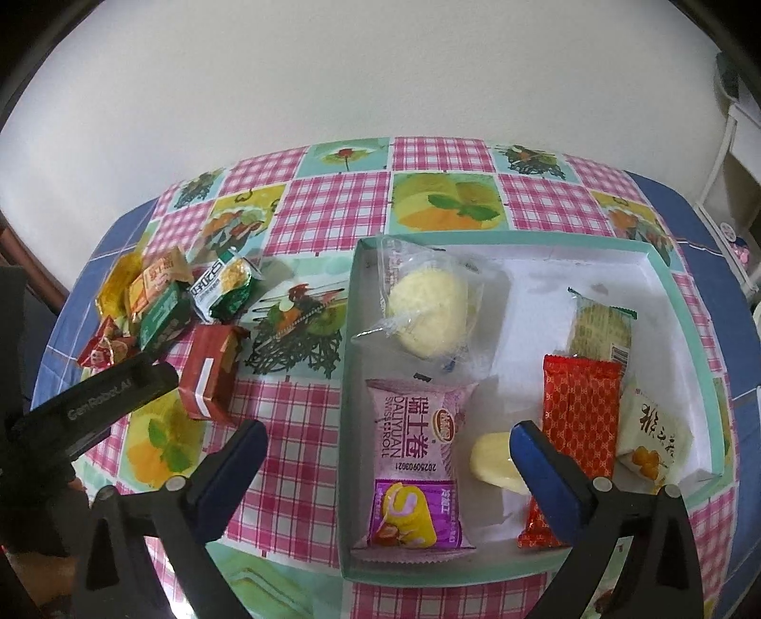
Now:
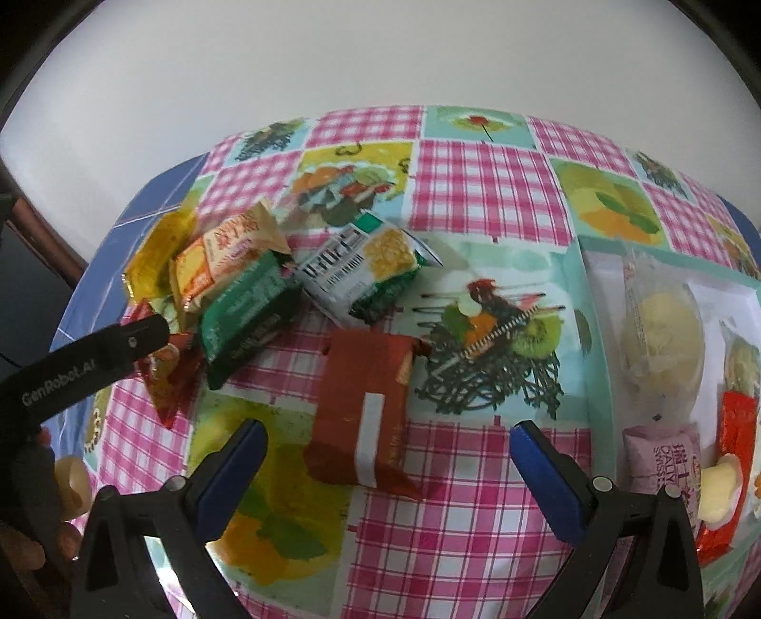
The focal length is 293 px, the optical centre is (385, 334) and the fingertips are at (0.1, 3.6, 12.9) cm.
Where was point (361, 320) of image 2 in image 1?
[217, 319]
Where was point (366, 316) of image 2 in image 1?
[222, 317]
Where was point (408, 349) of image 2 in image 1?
[230, 332]
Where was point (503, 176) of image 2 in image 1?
[342, 201]
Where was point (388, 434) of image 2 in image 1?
[211, 381]
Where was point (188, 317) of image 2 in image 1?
[134, 326]
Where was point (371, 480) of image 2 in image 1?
[206, 413]
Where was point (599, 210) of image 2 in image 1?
[424, 210]
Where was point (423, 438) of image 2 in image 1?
[244, 390]
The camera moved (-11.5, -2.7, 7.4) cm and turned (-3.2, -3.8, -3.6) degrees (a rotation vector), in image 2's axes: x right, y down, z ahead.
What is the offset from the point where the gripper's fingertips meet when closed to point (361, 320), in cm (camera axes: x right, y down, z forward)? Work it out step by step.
Match in image 1: (217, 319)
Lens distortion: too large to triangulate
Depth by eye ≈ 15.3 cm
Right of the camera = (x - centre x) * depth / focal length = (361 - 385) * 15.3 / 293 = -1.3 cm
Down from the camera = (y - centre y) * depth / focal length = (320 - 334) * 15.3 / 293 = -0.7 cm
From the fingertips = (right, down, depth) - fingertips = (-1.3, -0.7, 15.3) - (0.1, 3.6, 12.9) = (-1.4, -4.3, 2.4) cm
Would closing now pinch that exact spot? no
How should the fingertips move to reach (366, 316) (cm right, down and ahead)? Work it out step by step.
Match in image 1: (222, 317)
Lens distortion: too large to triangulate
Depth by eye ≈ 15.8 cm
Right of the camera = (x - centre x) * depth / focal length = (366 - 385) * 15.8 / 293 = -1.0 cm
Down from the camera = (y - centre y) * depth / focal length = (316 - 334) * 15.8 / 293 = -1.0 cm
From the fingertips = (right, down, depth) - fingertips = (-1.0, -1.0, 15.8) - (0.1, 3.6, 12.9) = (-1.1, -4.6, 2.9) cm
Would closing now pinch that exact spot? no
